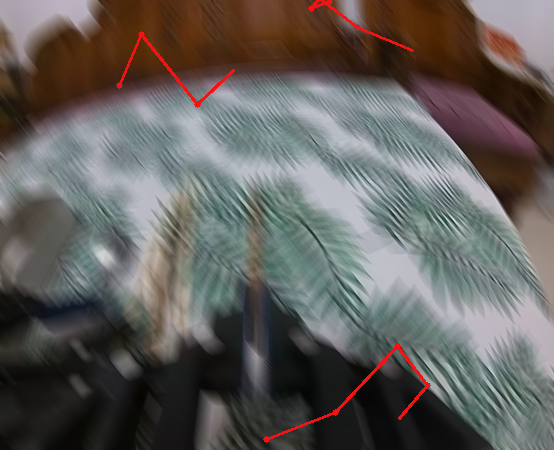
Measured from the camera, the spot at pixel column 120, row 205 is 0.279m away.
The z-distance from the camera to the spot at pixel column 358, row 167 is 0.303m.
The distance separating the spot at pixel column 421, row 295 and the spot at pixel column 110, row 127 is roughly 0.627m.
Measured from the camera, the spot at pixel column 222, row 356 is 0.075m away.
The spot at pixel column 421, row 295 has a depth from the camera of 0.185m.
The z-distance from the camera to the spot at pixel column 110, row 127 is 0.473m.
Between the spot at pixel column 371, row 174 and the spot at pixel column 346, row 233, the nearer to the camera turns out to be the spot at pixel column 346, row 233.
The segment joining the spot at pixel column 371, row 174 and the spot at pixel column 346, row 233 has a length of 0.104m.
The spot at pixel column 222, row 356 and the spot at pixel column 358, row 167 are 0.278m apart.
